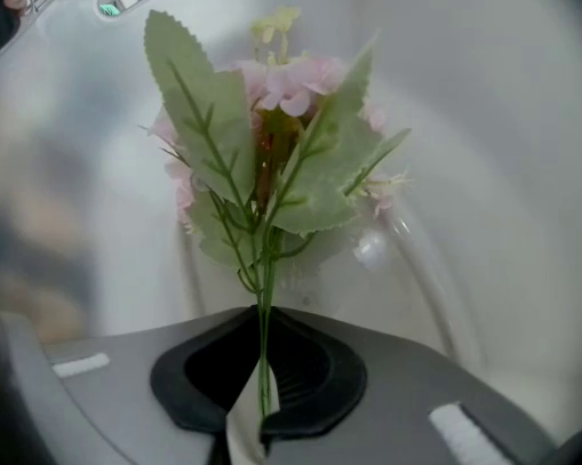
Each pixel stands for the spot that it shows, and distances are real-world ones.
The distance separating the spot at 109,171 and the spot at 144,230 is roughly twenty-five centimetres.
Between the spot at 142,313 and the spot at 109,171, the one more in the foreground is the spot at 142,313.
Looking at the spot at 109,237 and the spot at 159,307, the one further back is the spot at 109,237.
